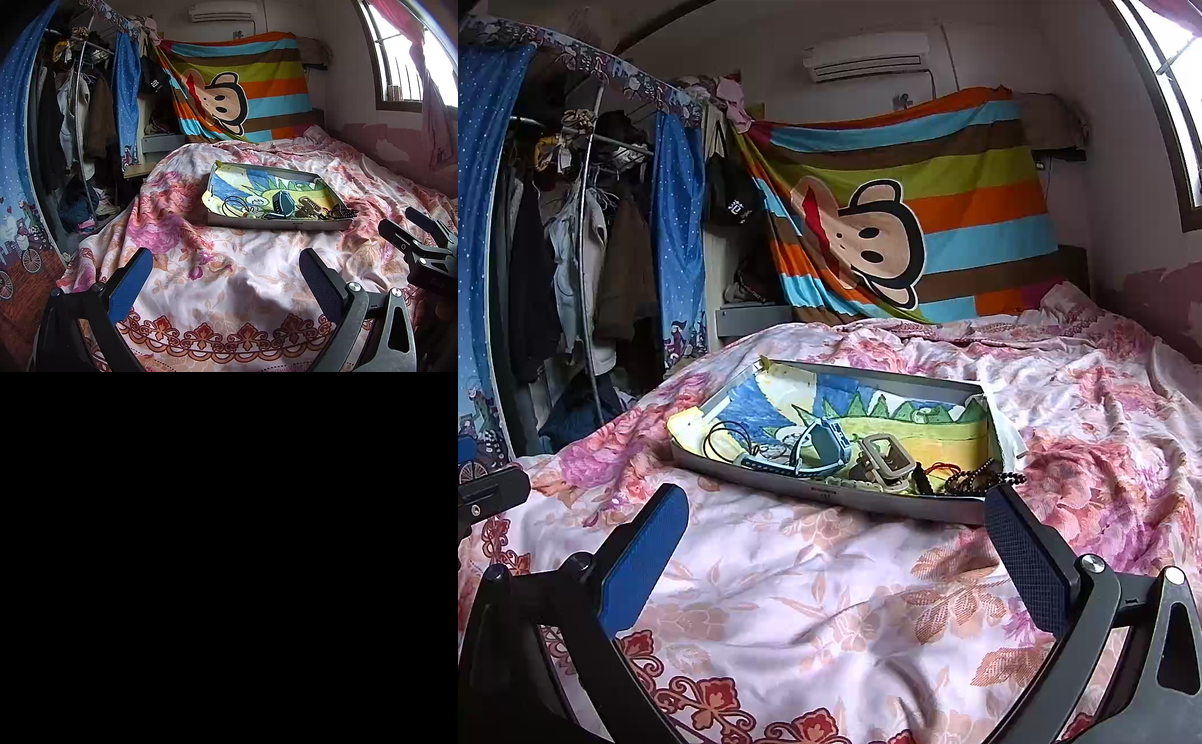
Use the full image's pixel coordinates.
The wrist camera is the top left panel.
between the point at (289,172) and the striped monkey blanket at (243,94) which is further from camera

striped monkey blanket at (243,94)

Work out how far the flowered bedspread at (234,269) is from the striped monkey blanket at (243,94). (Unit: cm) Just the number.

172.9

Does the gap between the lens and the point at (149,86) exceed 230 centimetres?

nope

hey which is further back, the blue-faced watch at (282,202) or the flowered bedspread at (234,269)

blue-faced watch

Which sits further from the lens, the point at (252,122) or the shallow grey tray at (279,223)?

point at (252,122)

